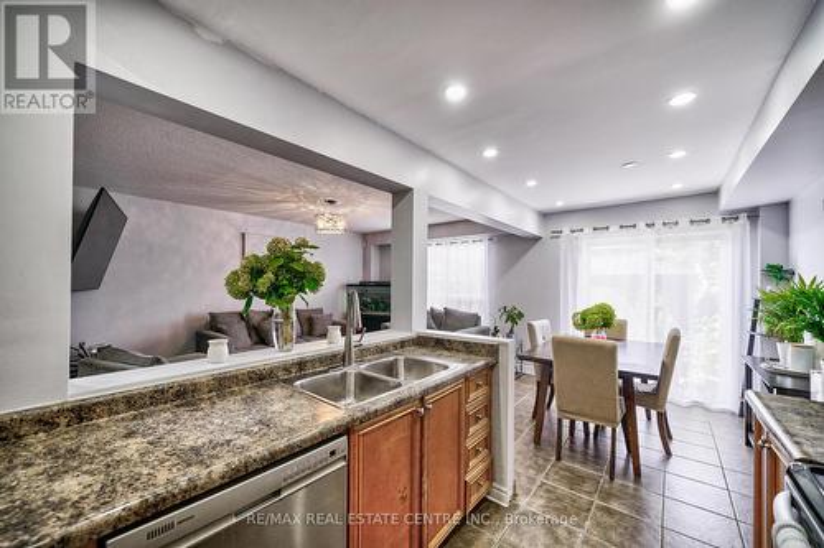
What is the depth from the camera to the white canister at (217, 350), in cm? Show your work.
Edge pixels: (217, 338), (217, 362)
Actual span across the line of sight ≈ 10.8 cm
Span in the image = 362 - 338 = 24 px
Focal length ≈ 330 px
Depth = focal length * actual span / span in the image = 330 * 10.8 / 24 = 148.5 cm
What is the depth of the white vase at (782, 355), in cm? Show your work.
Edge pixels: (784, 341), (782, 365)
Actual span across the line of sight ≈ 15.6 cm
Span in the image = sqrt((784 - 782)^2 + (365 - 341)^2) = 24 px
Depth = focal length * actual span / span in the image = 330 * 15.6 / 24 = 214.5 cm
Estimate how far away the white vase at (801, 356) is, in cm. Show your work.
Edge pixels: (801, 343), (801, 372)
Actual span across the line of sight ≈ 16.5 cm
Span in the image = 372 - 343 = 29 px
Depth = focal length * actual span / span in the image = 330 * 16.5 / 29 = 187.8 cm
